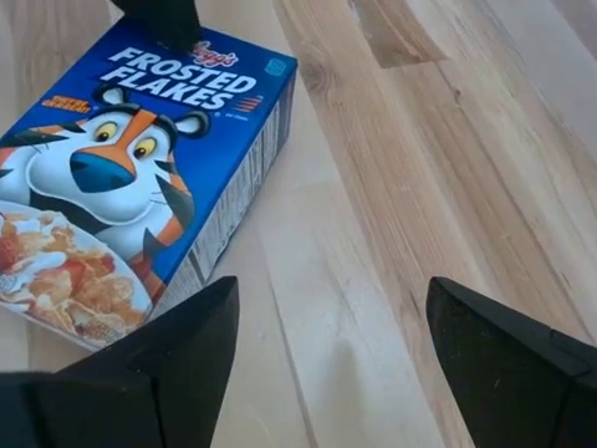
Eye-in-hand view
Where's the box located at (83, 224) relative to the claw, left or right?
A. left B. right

A

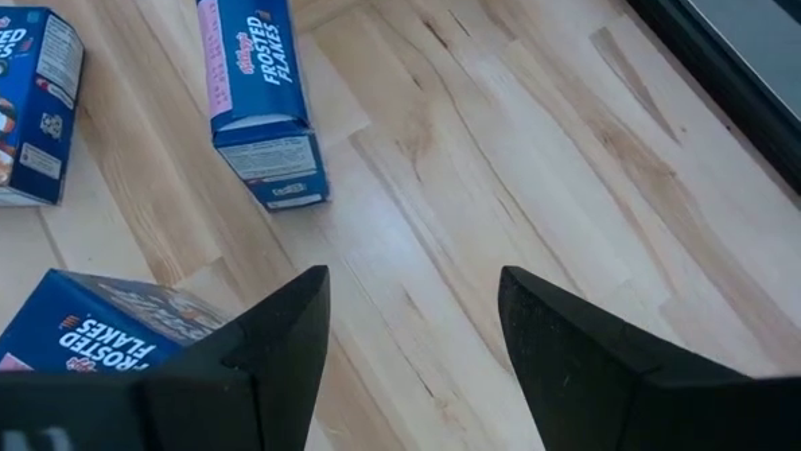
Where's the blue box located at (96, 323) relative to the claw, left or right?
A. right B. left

B

